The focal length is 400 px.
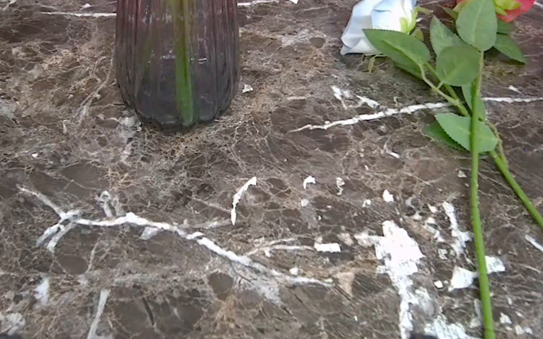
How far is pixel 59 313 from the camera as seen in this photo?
0.783 feet

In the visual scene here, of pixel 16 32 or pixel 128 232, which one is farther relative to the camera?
pixel 16 32

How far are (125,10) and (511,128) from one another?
34.7 centimetres

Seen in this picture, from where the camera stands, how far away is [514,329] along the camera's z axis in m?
0.294

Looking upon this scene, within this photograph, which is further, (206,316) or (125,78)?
(125,78)

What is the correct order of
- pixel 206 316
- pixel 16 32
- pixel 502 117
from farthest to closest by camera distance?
pixel 502 117, pixel 16 32, pixel 206 316

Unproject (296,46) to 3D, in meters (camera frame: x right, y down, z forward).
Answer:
(0.023, -0.118, 0.406)

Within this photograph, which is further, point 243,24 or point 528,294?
point 243,24

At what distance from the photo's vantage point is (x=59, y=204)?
272 millimetres

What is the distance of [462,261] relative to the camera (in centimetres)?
31.3

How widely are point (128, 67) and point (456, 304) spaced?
0.270 meters

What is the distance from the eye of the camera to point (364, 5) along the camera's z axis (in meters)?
0.382

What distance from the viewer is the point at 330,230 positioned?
30.5cm

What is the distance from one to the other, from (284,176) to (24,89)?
233 millimetres

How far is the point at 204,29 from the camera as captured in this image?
0.847 feet

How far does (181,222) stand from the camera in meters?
0.285

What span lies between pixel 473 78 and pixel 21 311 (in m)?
0.390

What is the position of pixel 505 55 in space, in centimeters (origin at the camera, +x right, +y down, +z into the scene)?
(24.0, -11.4, 45.2)

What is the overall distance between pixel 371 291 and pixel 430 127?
16.1 centimetres

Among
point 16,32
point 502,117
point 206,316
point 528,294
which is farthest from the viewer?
point 502,117

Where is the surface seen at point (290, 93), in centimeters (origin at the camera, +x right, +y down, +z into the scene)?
(1.5, -6.7, 37.0)

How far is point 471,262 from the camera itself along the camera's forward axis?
12.34 inches

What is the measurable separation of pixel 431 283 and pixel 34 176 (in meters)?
0.291
